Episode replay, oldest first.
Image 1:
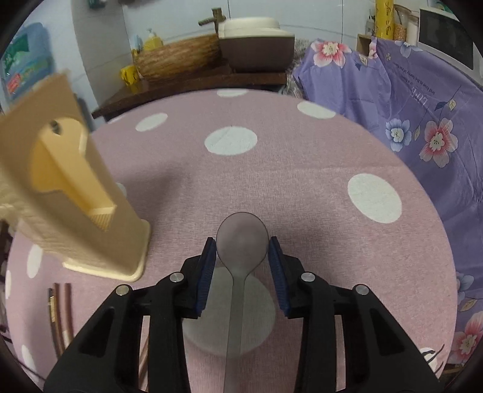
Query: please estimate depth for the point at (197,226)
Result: About 16.1 centimetres.
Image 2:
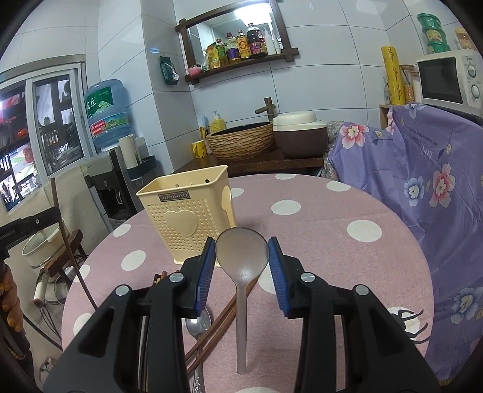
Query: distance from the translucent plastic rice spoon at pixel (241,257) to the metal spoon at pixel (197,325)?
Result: About 15.5 centimetres.
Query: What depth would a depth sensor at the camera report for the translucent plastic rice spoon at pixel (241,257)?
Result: About 11.8 centimetres.
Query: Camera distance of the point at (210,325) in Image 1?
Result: About 10.6 centimetres.
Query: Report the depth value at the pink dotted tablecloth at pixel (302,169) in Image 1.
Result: About 19.4 centimetres.
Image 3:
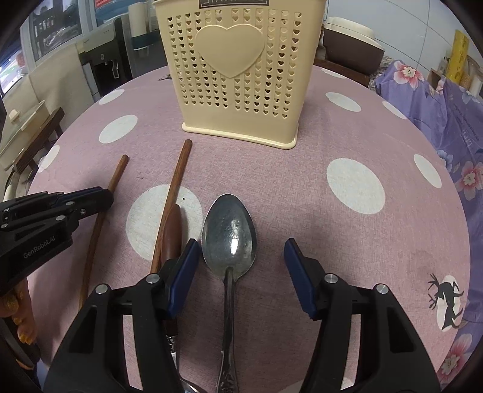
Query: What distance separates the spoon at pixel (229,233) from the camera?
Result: About 11.4 centimetres.
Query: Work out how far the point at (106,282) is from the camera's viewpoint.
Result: About 10.4 centimetres.
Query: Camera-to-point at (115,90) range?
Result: About 32.8 centimetres.
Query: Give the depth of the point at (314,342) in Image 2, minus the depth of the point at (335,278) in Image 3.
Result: -3.2 centimetres.
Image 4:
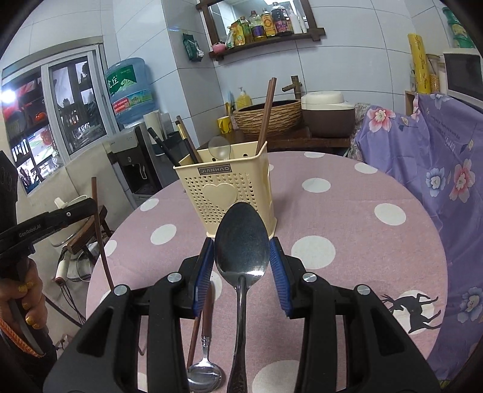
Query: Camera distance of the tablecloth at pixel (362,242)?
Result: About 24.9 centimetres.
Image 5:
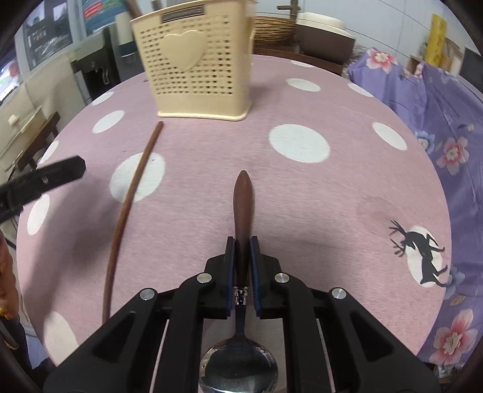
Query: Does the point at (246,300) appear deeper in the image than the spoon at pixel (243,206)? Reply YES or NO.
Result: NO.
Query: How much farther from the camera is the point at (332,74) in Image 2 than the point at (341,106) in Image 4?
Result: 29.5 centimetres.
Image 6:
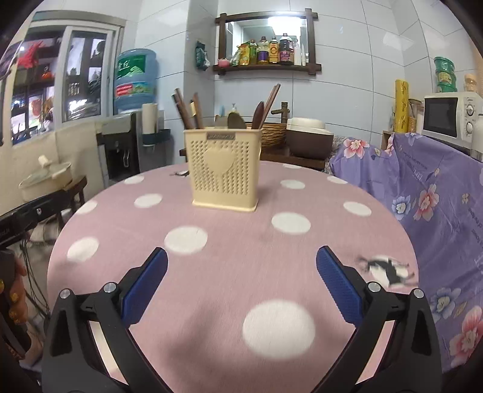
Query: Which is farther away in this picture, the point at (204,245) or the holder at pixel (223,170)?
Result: The holder at pixel (223,170).
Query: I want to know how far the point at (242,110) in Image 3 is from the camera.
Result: About 16.3 centimetres.
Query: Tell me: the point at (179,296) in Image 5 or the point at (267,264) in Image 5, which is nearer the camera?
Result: The point at (179,296) in Image 5.
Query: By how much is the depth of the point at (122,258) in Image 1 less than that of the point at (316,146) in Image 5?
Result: 7.9 centimetres.
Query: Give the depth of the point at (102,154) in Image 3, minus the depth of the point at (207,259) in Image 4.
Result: 8.7 centimetres.
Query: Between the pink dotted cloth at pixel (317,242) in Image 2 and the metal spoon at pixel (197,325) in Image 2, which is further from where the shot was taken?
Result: The pink dotted cloth.
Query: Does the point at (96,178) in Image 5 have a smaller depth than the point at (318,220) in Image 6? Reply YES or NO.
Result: YES.
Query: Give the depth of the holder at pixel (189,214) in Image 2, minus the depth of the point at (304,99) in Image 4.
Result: -40.0 centimetres.
